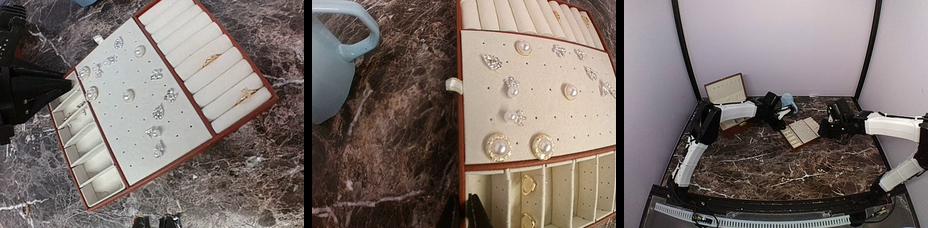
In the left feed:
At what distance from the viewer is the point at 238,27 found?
0.193m

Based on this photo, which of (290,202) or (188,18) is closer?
(290,202)

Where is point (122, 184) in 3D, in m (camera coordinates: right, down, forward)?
(-0.028, 0.067, 0.200)

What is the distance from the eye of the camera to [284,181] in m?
0.159

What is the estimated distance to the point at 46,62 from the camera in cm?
30.5

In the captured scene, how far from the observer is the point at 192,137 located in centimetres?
17.6

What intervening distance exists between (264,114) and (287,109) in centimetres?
2.2

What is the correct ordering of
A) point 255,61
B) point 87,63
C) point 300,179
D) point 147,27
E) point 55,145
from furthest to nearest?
point 55,145 > point 87,63 > point 147,27 > point 255,61 > point 300,179

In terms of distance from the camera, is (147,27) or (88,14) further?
(88,14)

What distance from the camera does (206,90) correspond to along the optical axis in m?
0.177

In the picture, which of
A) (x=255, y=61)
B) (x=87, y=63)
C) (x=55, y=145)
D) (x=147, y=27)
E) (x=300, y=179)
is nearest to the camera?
(x=300, y=179)

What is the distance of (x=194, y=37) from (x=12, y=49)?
16.2 centimetres

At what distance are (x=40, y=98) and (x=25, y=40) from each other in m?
0.187

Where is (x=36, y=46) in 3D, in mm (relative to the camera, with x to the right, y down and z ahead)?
(-199, -116, 326)

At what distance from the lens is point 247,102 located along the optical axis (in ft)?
0.532

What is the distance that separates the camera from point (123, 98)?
8.11 inches

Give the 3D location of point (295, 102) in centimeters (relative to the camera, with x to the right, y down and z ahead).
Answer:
(12.7, -1.1, 16.4)

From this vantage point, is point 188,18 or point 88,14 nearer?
point 188,18

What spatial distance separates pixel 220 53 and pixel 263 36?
0.054 meters

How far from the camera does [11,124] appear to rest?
210 millimetres

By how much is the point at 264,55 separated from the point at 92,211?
24.9cm

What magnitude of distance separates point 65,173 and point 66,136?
0.177 ft

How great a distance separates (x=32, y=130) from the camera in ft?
0.974
